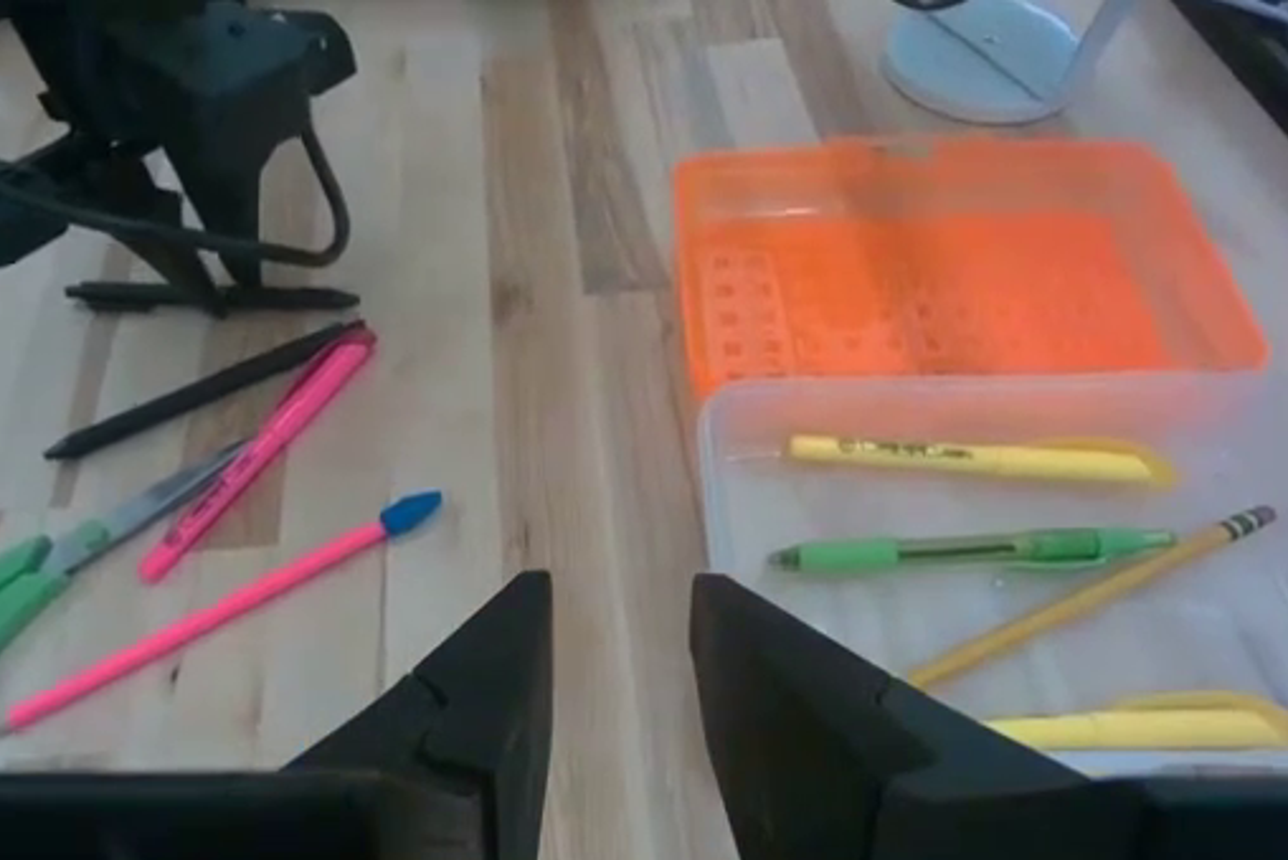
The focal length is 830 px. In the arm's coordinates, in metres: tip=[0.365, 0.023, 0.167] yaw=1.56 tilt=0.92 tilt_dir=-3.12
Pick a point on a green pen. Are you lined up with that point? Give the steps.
Green pen: pixel (1045, 549)
Going straight down, the gripper lands at: (606, 827)
Offset right in the image: about 0.158 m
Offset up in the image: about 0.089 m
Image right, in the arm's axes = (cos(yaw), sin(yaw)) = (cos(1.56), sin(1.56)) = (0.011, 1.000)
Image up, in the arm's axes = (-sin(yaw), cos(yaw)) = (-1.000, 0.011)
Move = offset right * image right + offset up * image up = 0.158 * (0.011, 1.000) + 0.089 * (-1.000, 0.011) = (-0.087, 0.159) m
Goal = tip + move = (0.365, 0.023) + (-0.087, 0.159) = (0.278, 0.182) m
Length of the move = sqrt((-0.087)^2 + 0.159^2) = 0.181 m
Lined up (within 0.02 m)? 0.181 >= 0.02, so no
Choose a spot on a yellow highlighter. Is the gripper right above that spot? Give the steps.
Yellow highlighter: pixel (1091, 460)
Going straight down, the gripper lands at: (606, 827)
Offset right in the image: about 0.183 m
Offset up in the image: about 0.122 m
Image right, in the arm's axes = (cos(yaw), sin(yaw)) = (cos(1.56), sin(1.56)) = (0.011, 1.000)
Image up, in the arm's axes = (-sin(yaw), cos(yaw)) = (-1.000, 0.011)
Move = offset right * image right + offset up * image up = 0.183 * (0.011, 1.000) + 0.122 * (-1.000, 0.011) = (-0.120, 0.184) m
Goal = tip + move = (0.365, 0.023) + (-0.120, 0.184) = (0.245, 0.207) m
Length of the move = sqrt((-0.120)^2 + 0.184^2) = 0.220 m
Lined up (within 0.02 m)? 0.220 >= 0.02, so no
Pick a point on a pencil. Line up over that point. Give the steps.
Pencil: pixel (1248, 521)
Going straight down, the gripper lands at: (606, 827)
Offset right in the image: about 0.234 m
Offset up in the image: about 0.099 m
Image right, in the arm's axes = (cos(yaw), sin(yaw)) = (cos(1.56), sin(1.56)) = (0.011, 1.000)
Image up, in the arm's axes = (-sin(yaw), cos(yaw)) = (-1.000, 0.011)
Move = offset right * image right + offset up * image up = 0.234 * (0.011, 1.000) + 0.099 * (-1.000, 0.011) = (-0.096, 0.235) m
Goal = tip + move = (0.365, 0.023) + (-0.096, 0.235) = (0.269, 0.258) m
Length of the move = sqrt((-0.096)^2 + 0.235^2) = 0.254 m
Lined up before the move (within 0.02 m)? 0.254 >= 0.02, so no
